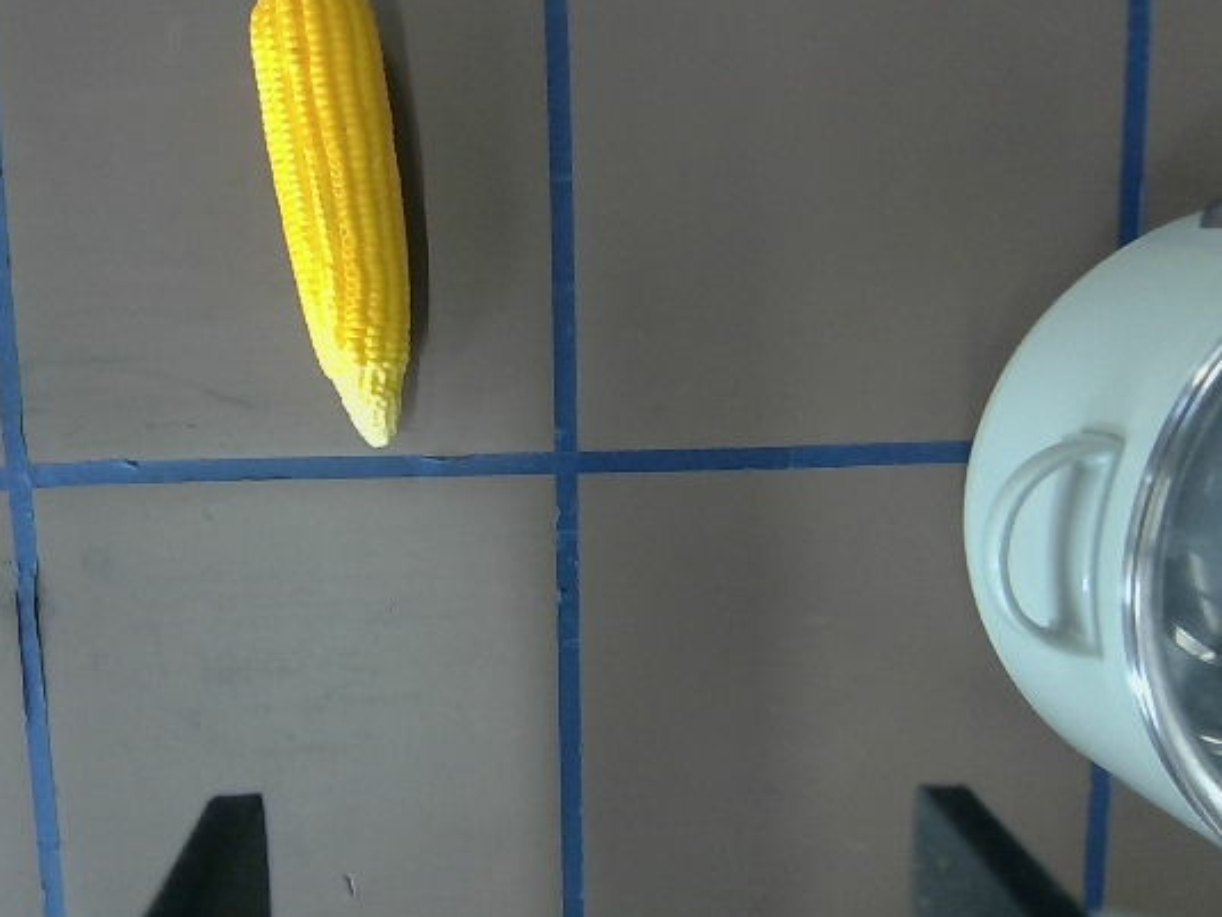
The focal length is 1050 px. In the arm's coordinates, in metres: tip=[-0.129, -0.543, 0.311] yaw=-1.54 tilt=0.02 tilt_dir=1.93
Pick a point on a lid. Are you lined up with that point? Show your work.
Lid: at (1159, 603)
Spot straight below the gripper: (537, 491)
Gap right in the image ≈ 0.194 m
Gap up in the image ≈ -0.016 m
Image right, in the arm's axes = (cos(yaw), sin(yaw)) = (cos(-1.54), sin(-1.54)) = (0.031, -1.000)
Image up, in the arm's axes = (-sin(yaw), cos(yaw)) = (1.000, 0.031)
Move = gap right × image right + gap up × image up = 0.194 × (0.031, -1.000) + (-0.016) × (1.000, 0.031) = (-0.010, -0.194) m
Target = tip + move = (-0.129, -0.543) + (-0.010, -0.194) = (-0.139, -0.737) m
Distance to move = √((-0.010)² + (-0.194)²) = 0.194 m
Lined up (within 0.02 m)? 0.194 ≥ 0.02, so no
